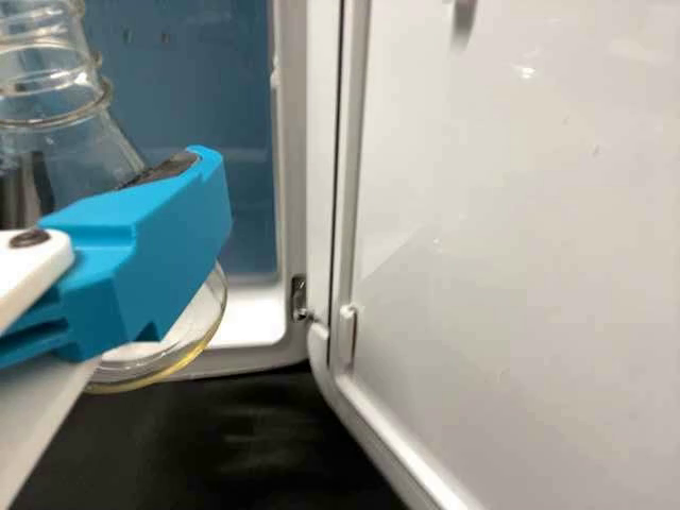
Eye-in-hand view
Could you work out the distance between the spot at pixel (124,444) and the spot at pixel (517,389)?
[a] 33.6 centimeters
[b] 22.0 centimeters
[c] 14.4 centimeters
[d] 51.4 centimeters
Answer: [b]
What is the distance between the camera and the spot at pixel (299,37)?
[a] 99.2 centimeters
[b] 9.9 centimeters
[c] 45.9 centimeters
[d] 21.3 centimeters
Answer: [d]
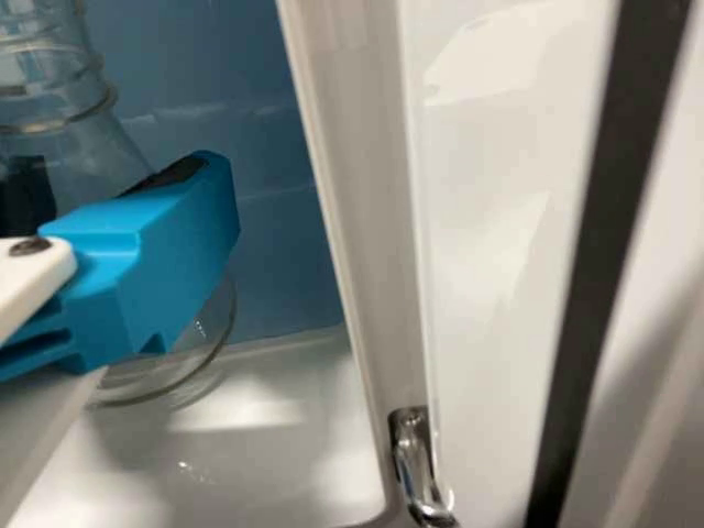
Could you work out the distance between the spot at pixel (130,492) and the spot at pixel (556,475)?
[a] 29.5 centimeters
[b] 14.9 centimeters
Answer: [b]
What is the distance between the camera and the spot at pixel (297,348)?
[a] 20.4 centimeters
[b] 10.5 centimeters
[c] 39.4 centimeters
Answer: [a]
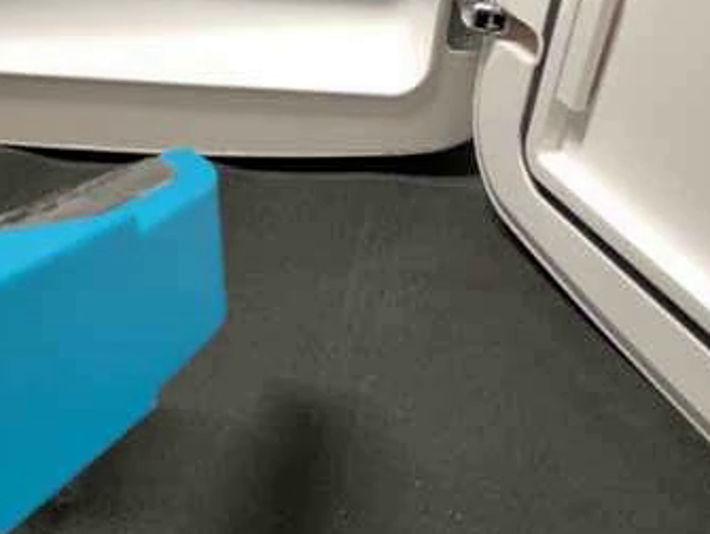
Could you work out the distance between the spot at pixel (626,350) and the spot at pixel (619,393) (cm)?
Answer: 1.3 centimeters
What is the distance between the camera and the spot at pixel (522,520)?
[a] 6.2 centimeters
[b] 11.3 centimeters
[c] 20.6 centimeters
Answer: [c]
